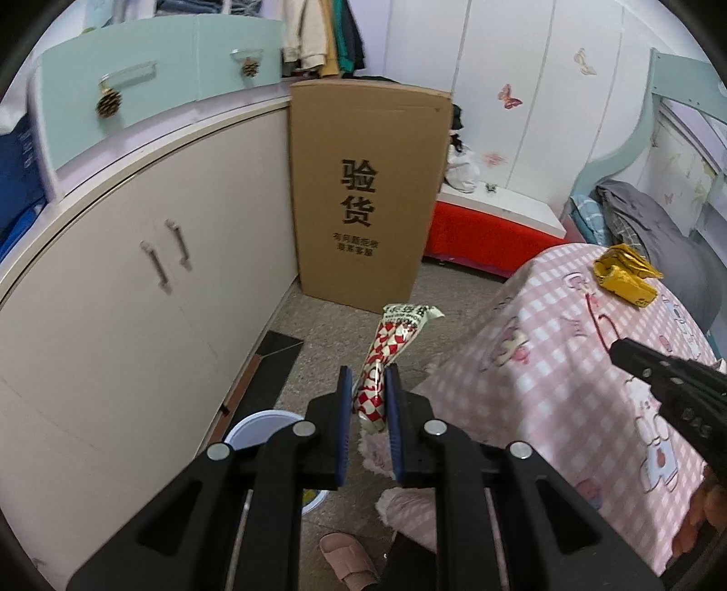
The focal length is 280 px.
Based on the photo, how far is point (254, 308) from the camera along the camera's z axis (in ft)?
2.792

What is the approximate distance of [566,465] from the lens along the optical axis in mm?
121

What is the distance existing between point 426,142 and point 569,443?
0.713 meters

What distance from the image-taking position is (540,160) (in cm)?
110.0

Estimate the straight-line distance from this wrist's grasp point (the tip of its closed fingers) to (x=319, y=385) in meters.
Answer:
0.823

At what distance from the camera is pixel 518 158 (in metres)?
1.139

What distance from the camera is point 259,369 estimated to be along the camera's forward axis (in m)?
0.919

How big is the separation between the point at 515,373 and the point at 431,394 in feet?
0.466

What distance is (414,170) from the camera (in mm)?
698

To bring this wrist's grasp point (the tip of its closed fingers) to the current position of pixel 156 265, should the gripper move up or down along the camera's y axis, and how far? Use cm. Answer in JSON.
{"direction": "up", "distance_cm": 10.5}

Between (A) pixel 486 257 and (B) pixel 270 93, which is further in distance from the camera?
(A) pixel 486 257

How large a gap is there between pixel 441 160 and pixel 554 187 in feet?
3.260

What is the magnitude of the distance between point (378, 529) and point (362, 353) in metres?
0.610

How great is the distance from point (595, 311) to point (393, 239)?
711 mm

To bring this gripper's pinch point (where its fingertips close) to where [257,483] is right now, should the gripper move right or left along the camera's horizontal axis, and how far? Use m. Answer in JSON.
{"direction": "left", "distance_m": 0.025}

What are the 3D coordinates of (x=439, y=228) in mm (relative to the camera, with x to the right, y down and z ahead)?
(333, -336, 1202)

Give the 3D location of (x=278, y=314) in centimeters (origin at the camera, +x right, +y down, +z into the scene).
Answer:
(-35.1, 4.4, 109.1)

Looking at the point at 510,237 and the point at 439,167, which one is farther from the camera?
the point at 510,237

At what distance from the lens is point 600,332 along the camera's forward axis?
0.203 meters

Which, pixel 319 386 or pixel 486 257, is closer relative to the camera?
pixel 319 386

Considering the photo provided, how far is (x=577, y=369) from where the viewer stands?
6.82 inches

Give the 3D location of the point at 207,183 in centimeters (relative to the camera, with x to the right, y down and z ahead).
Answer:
(-33.2, -25.2, 48.2)

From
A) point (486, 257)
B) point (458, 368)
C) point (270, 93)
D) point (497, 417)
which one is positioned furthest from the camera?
point (486, 257)

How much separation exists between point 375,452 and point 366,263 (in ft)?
2.097

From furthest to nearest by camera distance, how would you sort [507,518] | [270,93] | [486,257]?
[486,257] → [270,93] → [507,518]

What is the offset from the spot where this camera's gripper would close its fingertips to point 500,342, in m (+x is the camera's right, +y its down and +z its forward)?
(0.112, -0.003, 0.082)

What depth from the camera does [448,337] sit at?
1083 millimetres
